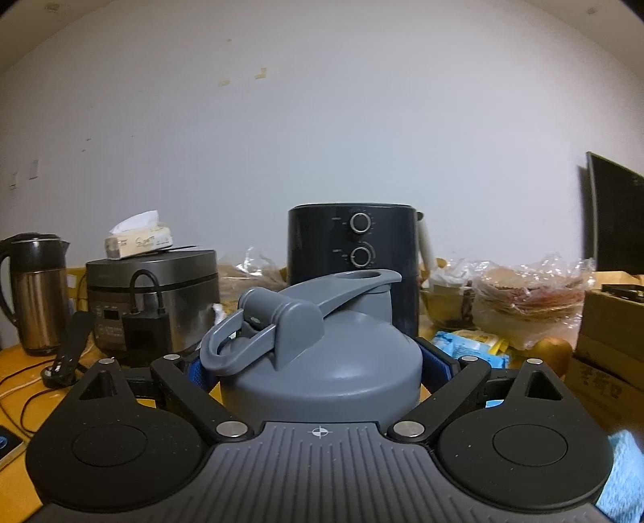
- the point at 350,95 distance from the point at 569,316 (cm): 92.9
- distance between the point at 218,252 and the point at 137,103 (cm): 73.0
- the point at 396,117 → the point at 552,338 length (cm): 85.4
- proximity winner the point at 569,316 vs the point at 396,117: point at 569,316
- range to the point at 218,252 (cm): 96.5
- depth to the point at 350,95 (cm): 91.2
